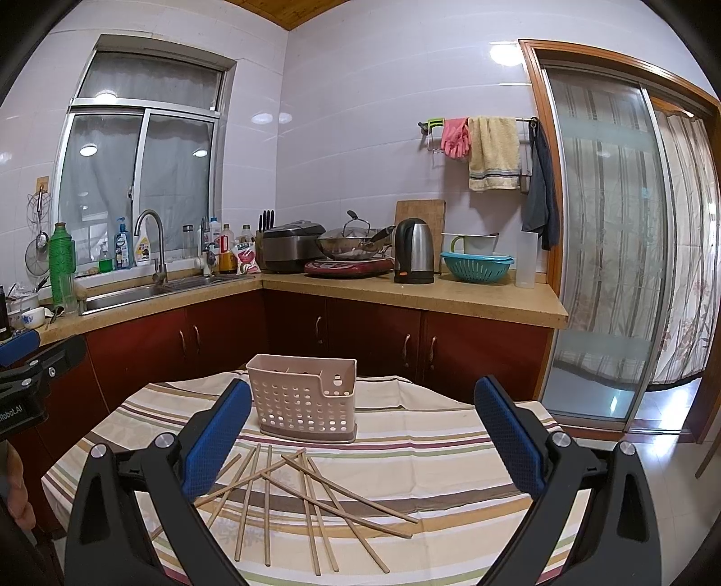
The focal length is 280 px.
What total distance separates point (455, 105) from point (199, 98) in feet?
5.43

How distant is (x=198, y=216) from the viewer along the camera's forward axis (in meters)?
1.47

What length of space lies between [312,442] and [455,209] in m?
1.15

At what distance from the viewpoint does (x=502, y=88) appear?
2.941 ft

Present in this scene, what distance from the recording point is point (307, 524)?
0.28 m

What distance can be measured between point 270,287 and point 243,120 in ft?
4.20

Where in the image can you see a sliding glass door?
(609, 248)

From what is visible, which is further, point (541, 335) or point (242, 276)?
point (242, 276)

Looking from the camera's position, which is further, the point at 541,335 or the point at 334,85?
the point at 334,85

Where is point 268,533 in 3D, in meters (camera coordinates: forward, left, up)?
(0.252, 0.122, -0.298)

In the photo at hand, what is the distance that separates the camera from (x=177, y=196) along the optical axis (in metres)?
1.32

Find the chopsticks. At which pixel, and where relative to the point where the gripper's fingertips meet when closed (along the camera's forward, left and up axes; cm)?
(307, 496), offset (19.1, 8.0, -23.9)

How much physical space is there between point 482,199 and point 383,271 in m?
0.57

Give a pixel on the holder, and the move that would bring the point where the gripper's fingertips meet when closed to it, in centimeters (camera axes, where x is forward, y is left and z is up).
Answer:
(304, 395), offset (29.8, 9.4, -11.1)

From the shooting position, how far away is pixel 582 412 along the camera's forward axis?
1170 millimetres

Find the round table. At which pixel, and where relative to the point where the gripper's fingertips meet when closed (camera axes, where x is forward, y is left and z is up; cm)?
[451, 460], offset (26.5, -14.8, -22.6)

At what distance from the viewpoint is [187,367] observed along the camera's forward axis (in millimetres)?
856

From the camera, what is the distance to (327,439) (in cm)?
45.1

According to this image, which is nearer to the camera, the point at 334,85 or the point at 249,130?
the point at 334,85

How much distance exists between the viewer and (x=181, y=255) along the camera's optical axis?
1.38 m

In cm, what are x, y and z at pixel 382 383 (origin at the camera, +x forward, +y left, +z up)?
(68.9, -5.2, -20.3)
